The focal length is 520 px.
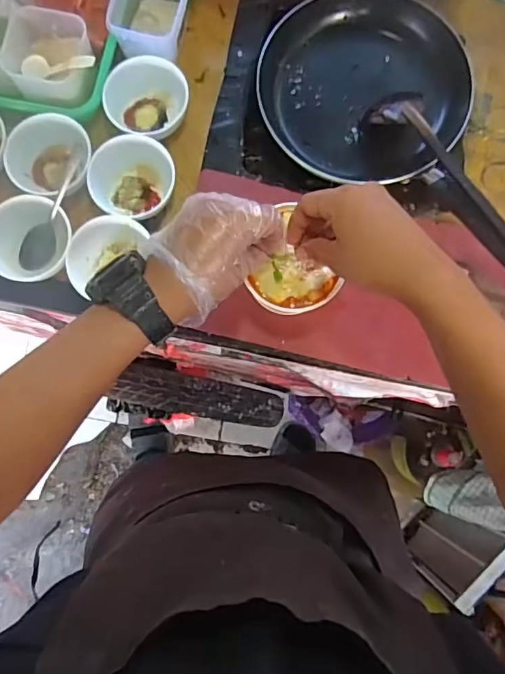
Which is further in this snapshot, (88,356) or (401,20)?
(401,20)

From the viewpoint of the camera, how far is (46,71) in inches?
22.55

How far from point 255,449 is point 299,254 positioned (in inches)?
40.80

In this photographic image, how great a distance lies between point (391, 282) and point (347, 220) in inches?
2.44

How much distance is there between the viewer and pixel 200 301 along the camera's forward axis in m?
0.414

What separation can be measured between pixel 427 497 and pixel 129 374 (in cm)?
60.1

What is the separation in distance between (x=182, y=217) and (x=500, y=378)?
273 millimetres

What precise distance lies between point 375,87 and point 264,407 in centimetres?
62.6

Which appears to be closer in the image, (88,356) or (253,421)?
(88,356)

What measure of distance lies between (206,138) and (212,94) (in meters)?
0.055

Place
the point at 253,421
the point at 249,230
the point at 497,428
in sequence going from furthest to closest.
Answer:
the point at 253,421 > the point at 249,230 > the point at 497,428

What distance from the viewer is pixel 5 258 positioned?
55.8cm

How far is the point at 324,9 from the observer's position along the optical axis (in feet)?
1.960

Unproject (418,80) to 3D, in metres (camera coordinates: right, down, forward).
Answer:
(0.190, -0.294, 0.597)

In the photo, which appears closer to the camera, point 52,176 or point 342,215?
point 342,215

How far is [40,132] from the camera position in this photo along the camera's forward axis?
56.3 centimetres

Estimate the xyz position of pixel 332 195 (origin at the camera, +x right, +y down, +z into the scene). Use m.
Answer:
(0.065, -0.116, 0.426)

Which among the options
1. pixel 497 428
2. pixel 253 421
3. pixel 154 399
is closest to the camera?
pixel 497 428

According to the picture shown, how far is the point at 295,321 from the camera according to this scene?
1.910 feet

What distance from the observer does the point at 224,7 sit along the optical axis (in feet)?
2.054

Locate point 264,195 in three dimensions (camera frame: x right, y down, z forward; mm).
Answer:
(13, -165, 604)

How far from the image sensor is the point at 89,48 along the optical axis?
0.554 meters

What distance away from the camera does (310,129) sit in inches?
24.06
